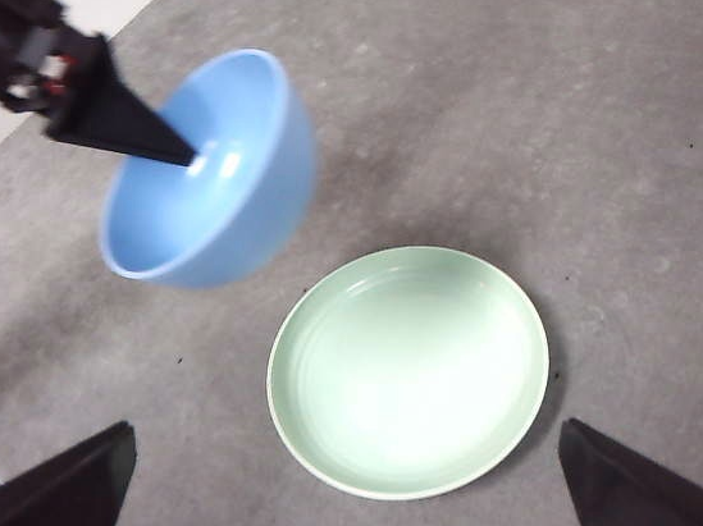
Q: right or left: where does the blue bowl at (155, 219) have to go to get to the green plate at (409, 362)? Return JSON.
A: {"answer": "right"}
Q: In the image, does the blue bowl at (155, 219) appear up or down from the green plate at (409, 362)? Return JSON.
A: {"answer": "up"}
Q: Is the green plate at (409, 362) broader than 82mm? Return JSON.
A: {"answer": true}
